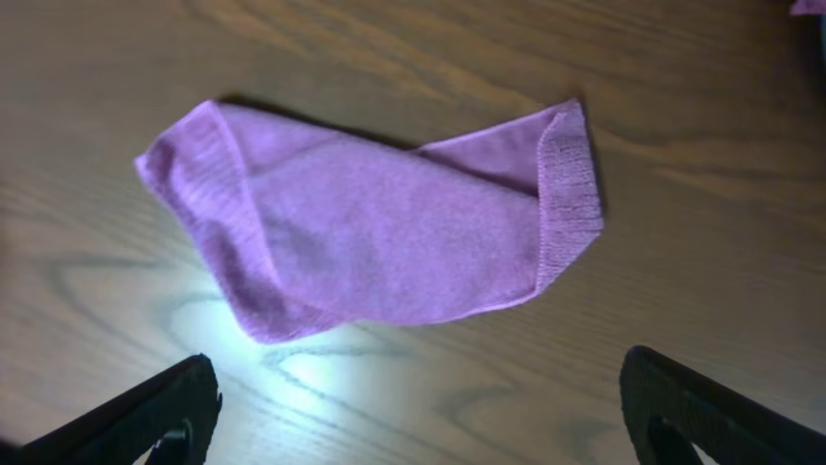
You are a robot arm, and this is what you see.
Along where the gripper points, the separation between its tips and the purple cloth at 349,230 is 204 millimetres.
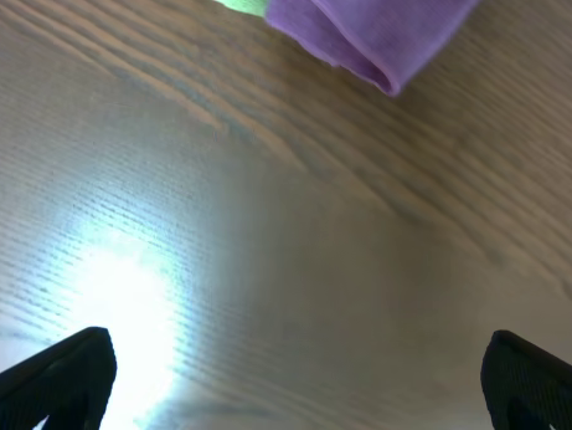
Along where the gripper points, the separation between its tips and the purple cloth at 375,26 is 154 millimetres.
